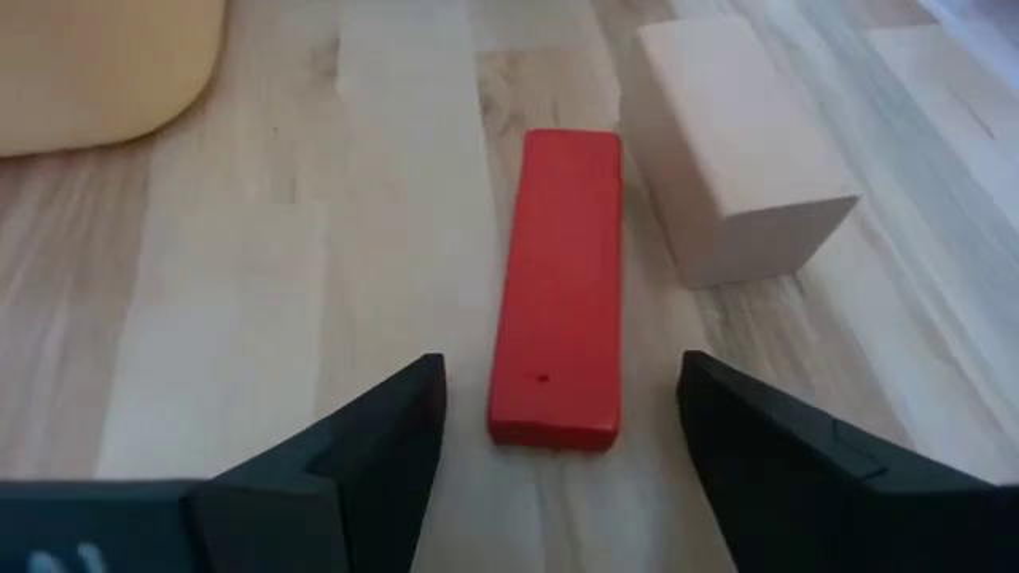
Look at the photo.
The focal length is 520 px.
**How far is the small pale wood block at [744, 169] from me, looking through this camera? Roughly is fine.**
Depth: 4 in.

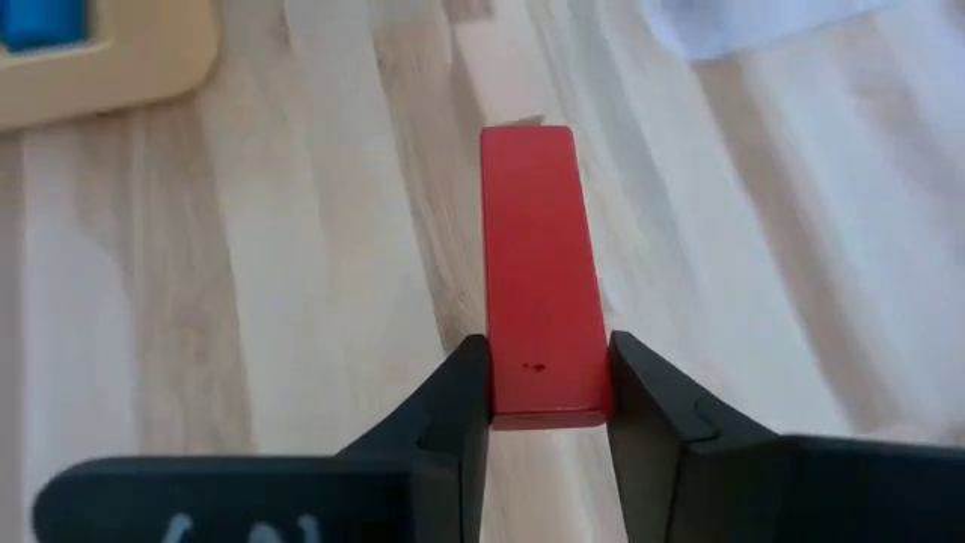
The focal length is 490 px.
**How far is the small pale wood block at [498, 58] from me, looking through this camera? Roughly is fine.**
Depth: 11 in.

